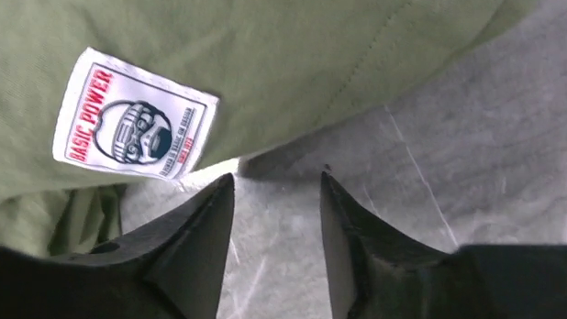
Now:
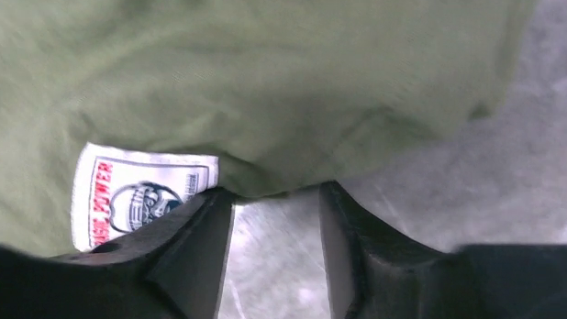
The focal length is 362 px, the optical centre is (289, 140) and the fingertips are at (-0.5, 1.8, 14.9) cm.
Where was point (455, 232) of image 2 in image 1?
[466, 162]
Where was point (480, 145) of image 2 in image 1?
[507, 62]
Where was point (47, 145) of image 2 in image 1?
[44, 38]
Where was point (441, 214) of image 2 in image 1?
[453, 141]
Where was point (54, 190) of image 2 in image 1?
[44, 86]
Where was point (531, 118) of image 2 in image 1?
out of view
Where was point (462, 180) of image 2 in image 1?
[482, 102]
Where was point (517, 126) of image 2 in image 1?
[553, 40]
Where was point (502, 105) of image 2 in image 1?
[538, 15]
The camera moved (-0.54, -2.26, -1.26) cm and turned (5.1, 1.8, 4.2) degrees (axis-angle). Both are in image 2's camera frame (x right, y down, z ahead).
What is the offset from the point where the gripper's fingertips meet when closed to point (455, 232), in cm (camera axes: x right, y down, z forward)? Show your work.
Match in image 1: (466, 162)
Lens distortion: small
Without the rotation = (466, 162) rotated by (-5.1, -1.8, -4.2) degrees = (456, 181)
Shift in y = 181 − 232 = -51 px
Pixels from centre = 181 − 140 = 41 px
Depth = (focal length × move down − pixels from centre × move ahead) ÷ shift = (362 × (-2.26) − 41 × (-1.26)) ÷ (-51) = (-818.12 − (-51.66)) ÷ (-51) = -766.46 ÷ (-51) = 15.0 cm
Right of the camera = (x − centre x) × depth ÷ focal length = (455 − 289) × 15.0 ÷ 362 = 6.9 cm
Down from the camera = (y − centre y) × depth ÷ focal length = (232 − 140) × 15.0 ÷ 362 = 3.8 cm
From the fingertips = (right, down, depth) − fingertips = (6.9, 3.8, 15.0) − (-0.5, 1.8, 14.9) = (7.4, 2.0, 0.1) cm
Between the fingers? no
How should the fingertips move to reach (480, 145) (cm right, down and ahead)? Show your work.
Match in image 1: (507, 62)
Lens distortion: small
Without the rotation = (507, 62) rotated by (-5.1, -1.8, -4.2) degrees = (483, 82)
Shift in y = 82 − 145 = -63 px
Pixels from centre = 82 − 140 = -58 px
Depth = (focal length × move down − pixels from centre × move ahead) ÷ shift = (362 × (-2.26) − (-58) × (-1.26)) ÷ (-63) = (-818.12 − 73.08) ÷ (-63) = -891.2 ÷ (-63) = 14.1 cm
Right of the camera = (x − centre x) × depth ÷ focal length = (480 − 289) × 14.1 ÷ 362 = 7.4 cm
Down from the camera = (y − centre y) × depth ÷ focal length = (145 − 140) × 14.1 ÷ 362 = 0.2 cm
From the fingertips = (right, down, depth) − fingertips = (7.4, 0.2, 14.1) − (-0.5, 1.8, 14.9) = (7.9, -1.6, -0.8) cm
Between the fingers? no
